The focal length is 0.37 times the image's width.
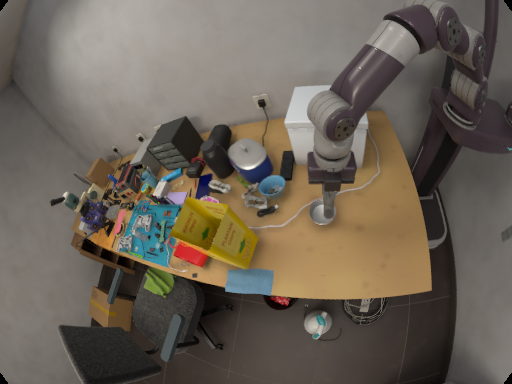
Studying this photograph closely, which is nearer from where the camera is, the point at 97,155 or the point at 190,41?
the point at 190,41

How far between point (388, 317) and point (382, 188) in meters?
0.948

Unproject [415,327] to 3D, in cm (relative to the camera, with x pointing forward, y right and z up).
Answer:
(68.5, 104.9, -89.1)

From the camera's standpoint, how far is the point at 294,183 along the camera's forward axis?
71.7cm

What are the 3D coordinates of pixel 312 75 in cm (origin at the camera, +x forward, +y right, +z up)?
(72.5, 25.9, 53.4)

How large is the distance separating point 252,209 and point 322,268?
13.28 inches

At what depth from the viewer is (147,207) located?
93.9cm

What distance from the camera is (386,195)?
55.8cm

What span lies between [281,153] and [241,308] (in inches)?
43.44

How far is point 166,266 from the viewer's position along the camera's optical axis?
27.49 inches

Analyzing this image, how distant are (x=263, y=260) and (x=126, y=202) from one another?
1031 millimetres

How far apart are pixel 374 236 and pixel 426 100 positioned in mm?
817

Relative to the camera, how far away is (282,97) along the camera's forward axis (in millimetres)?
863

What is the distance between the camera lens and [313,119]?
255 mm

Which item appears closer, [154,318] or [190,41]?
[190,41]

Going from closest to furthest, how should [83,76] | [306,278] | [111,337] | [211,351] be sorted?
1. [306,278]
2. [111,337]
3. [83,76]
4. [211,351]

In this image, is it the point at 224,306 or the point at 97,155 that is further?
the point at 97,155

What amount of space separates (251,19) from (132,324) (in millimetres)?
2555

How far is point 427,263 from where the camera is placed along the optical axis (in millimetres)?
387

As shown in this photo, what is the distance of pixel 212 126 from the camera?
1105 mm

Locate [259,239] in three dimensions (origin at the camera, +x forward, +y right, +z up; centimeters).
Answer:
(64.2, 1.2, -16.5)

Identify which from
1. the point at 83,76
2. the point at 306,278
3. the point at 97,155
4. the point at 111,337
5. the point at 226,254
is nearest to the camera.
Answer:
the point at 226,254

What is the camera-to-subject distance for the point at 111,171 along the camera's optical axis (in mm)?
1414
